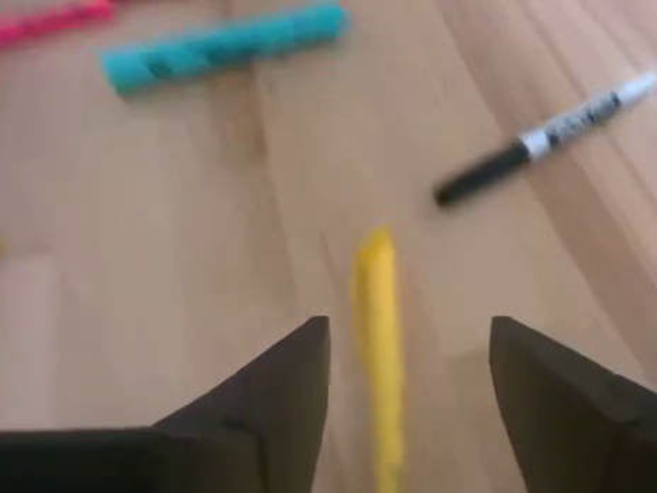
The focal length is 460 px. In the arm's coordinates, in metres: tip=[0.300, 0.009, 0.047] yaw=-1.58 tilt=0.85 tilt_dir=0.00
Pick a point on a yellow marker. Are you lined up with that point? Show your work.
Yellow marker: pixel (375, 292)
Where the gripper would land, going straight down: (400, 390)
Error right in the image ≈ -0.009 m
Error up in the image ≈ 0.037 m
Image right, in the arm's axes = (cos(yaw), sin(yaw)) = (cos(-1.58), sin(-1.58)) = (-0.009, -1.000)
Image up, in the arm's axes = (-sin(yaw), cos(yaw)) = (1.000, -0.009)
Move = error right × image right + error up × image up = -0.009 × (-0.009, -1.000) + 0.037 × (1.000, -0.009) = (0.037, 0.009) m
New position = tip + move = (0.300, 0.009) + (0.037, 0.009) = (0.337, 0.018) m
Length of the move = √(0.037² + 0.009²) = 0.038 m
Lined up (within 0.02 m)? 0.038 ≥ 0.02, so no
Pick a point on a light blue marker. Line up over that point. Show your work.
Light blue marker: pixel (193, 54)
Where the gripper would land, going straight down: (400, 390)
Error right in the image ≈ -0.096 m
Error up in the image ≈ 0.153 m
Image right, in the arm's axes = (cos(yaw), sin(yaw)) = (cos(-1.58), sin(-1.58)) = (-0.009, -1.000)
Image up, in the arm's axes = (-sin(yaw), cos(yaw)) = (1.000, -0.009)
Move = error right × image right + error up × image up = -0.096 × (-0.009, -1.000) + 0.153 × (1.000, -0.009) = (0.154, 0.095) m
New position = tip + move = (0.300, 0.009) + (0.154, 0.095) = (0.454, 0.104) m
Length of the move = √(0.154² + 0.095²) = 0.181 m
Lined up before moving (within 0.02 m)? 0.181 ≥ 0.02, so no
